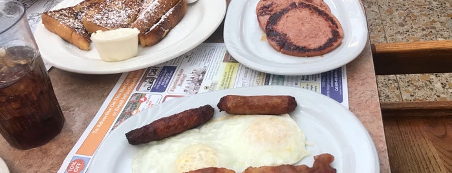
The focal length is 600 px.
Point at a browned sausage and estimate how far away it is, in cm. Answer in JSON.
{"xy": [170, 125], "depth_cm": 58.7}
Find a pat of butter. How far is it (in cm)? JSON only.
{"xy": [116, 44], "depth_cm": 69.4}
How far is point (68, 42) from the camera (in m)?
0.769
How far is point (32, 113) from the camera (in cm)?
60.9
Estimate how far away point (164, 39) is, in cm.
76.6
